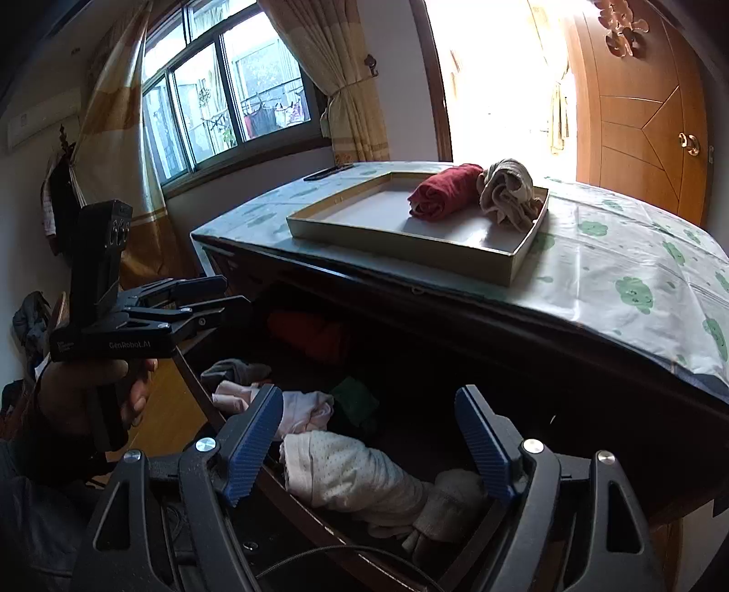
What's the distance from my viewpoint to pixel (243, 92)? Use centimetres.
123.4 centimetres
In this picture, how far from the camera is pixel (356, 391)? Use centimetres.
25.1 centimetres
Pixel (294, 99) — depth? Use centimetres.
120.0 centimetres
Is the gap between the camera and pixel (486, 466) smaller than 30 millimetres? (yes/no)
No
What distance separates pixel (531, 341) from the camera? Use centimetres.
16.5 centimetres
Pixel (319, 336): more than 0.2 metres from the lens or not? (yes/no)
Yes
